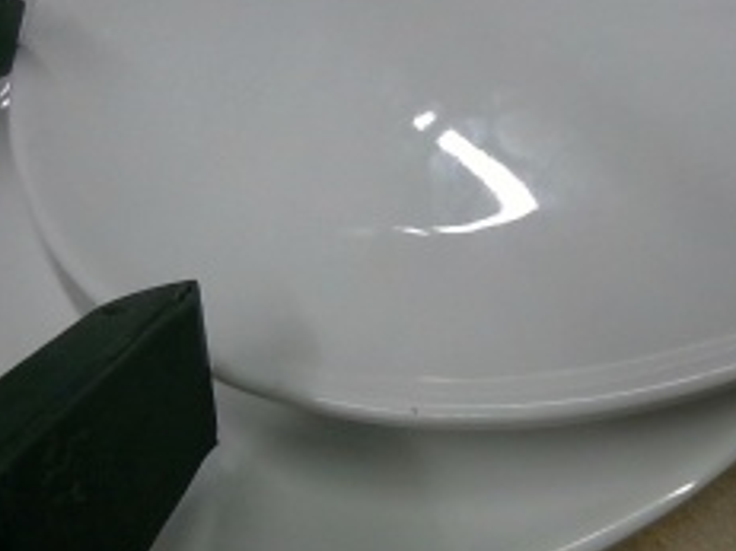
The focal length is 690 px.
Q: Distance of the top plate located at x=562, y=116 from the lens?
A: approx. 120 mm
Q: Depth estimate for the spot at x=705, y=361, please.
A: approx. 80 mm
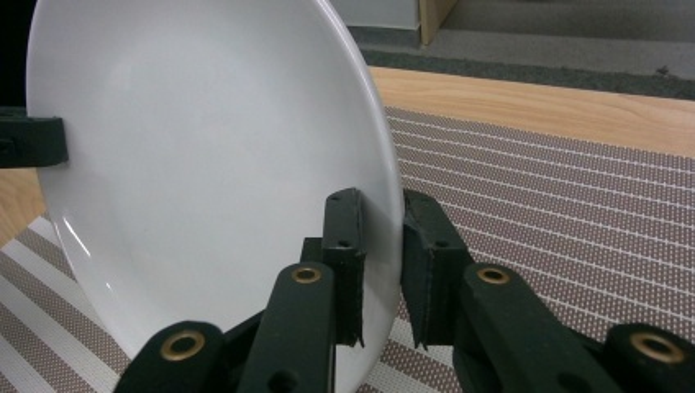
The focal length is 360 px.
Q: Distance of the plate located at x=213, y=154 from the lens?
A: approx. 156 mm
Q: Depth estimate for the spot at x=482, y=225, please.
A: approx. 201 mm
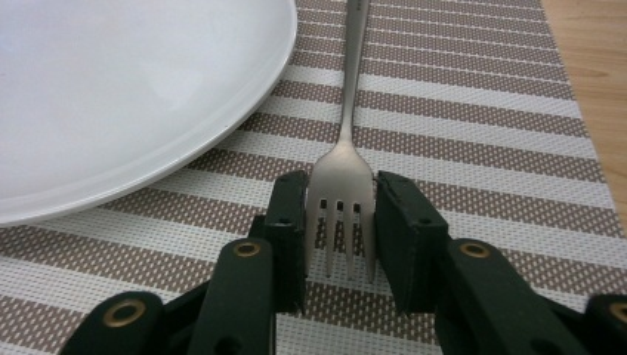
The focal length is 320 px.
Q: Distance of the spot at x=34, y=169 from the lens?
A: approx. 117 mm
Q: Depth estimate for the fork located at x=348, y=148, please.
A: approx. 112 mm
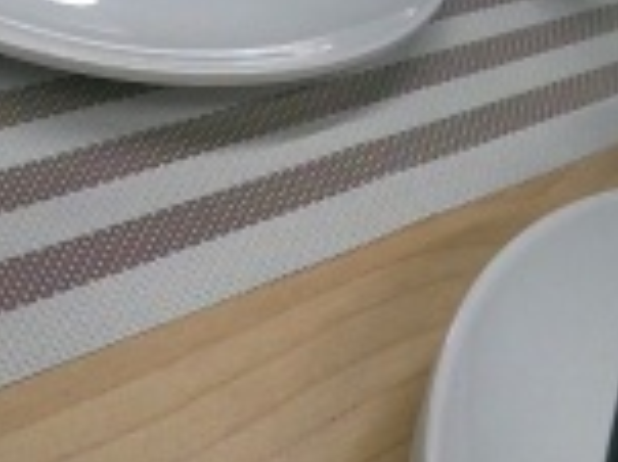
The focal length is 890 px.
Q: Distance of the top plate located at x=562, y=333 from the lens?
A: approx. 182 mm
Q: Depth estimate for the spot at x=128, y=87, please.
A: approx. 212 mm
